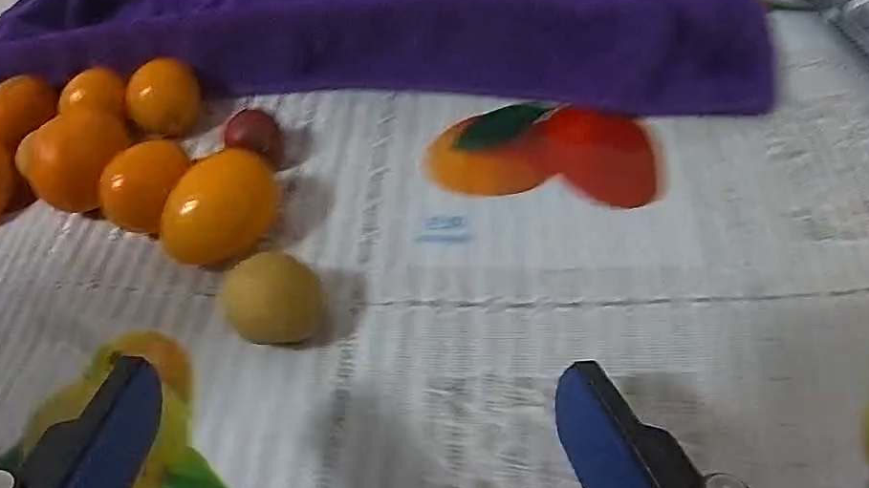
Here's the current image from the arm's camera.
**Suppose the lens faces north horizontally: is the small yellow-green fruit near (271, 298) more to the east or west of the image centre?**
West.

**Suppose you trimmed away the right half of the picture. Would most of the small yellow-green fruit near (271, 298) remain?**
Yes.

